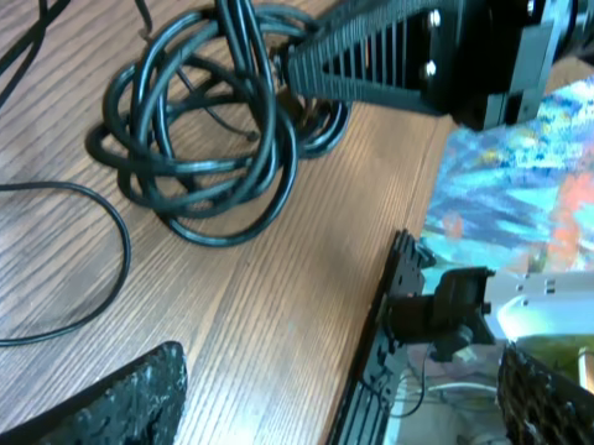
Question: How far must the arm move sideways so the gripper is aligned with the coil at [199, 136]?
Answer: 15.3 centimetres to the left.

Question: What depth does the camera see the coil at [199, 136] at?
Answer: Around 41.2 centimetres.

